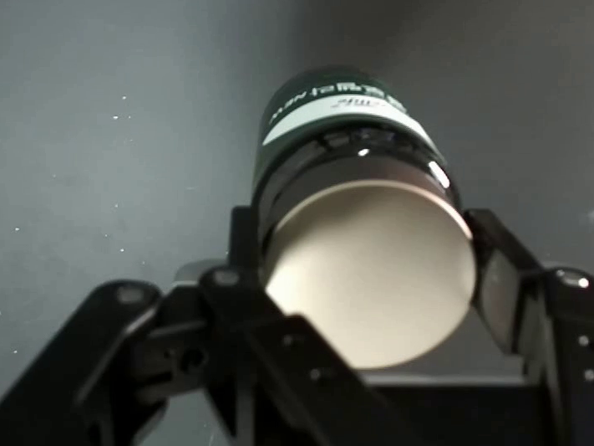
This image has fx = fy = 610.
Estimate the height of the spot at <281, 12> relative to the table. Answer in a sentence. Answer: It's 0.0 centimeters up.
